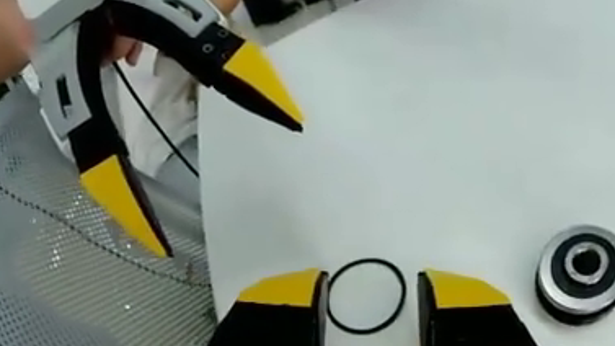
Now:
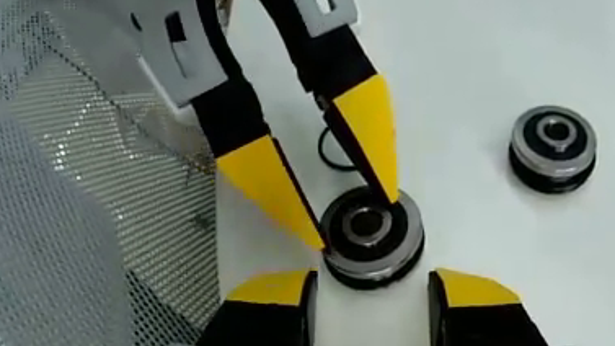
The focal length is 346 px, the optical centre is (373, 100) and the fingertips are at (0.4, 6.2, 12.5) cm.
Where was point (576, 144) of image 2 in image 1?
[608, 274]
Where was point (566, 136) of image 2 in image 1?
[598, 267]
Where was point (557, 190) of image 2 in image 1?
[588, 321]
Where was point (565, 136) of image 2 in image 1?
[596, 268]
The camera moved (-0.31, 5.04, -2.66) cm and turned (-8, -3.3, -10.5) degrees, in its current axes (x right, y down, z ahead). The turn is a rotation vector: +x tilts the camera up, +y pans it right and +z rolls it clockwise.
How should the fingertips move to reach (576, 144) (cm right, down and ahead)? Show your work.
Same point in image 1: (608, 274)
Lens distortion: too large to triangulate
Depth by eye ≈ 13.2 cm
Right of the camera ≈ 8.9 cm
Down from the camera ≈ 1.9 cm
Offset = (right, down, depth) - fingertips = (8.9, 1.9, 13.2) - (0.4, 6.2, 12.5) = (8.5, -4.3, 0.7) cm
Would closing now pinch that exact spot? no
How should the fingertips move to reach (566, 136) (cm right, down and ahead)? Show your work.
Same point in image 1: (598, 267)
Lens distortion: too large to triangulate
Depth by eye ≈ 13.7 cm
Right of the camera ≈ 8.7 cm
Down from the camera ≈ 1.6 cm
Offset = (right, down, depth) - fingertips = (8.7, 1.6, 13.7) - (0.4, 6.2, 12.5) = (8.3, -4.6, 1.2) cm
Would closing now pinch that exact spot? no
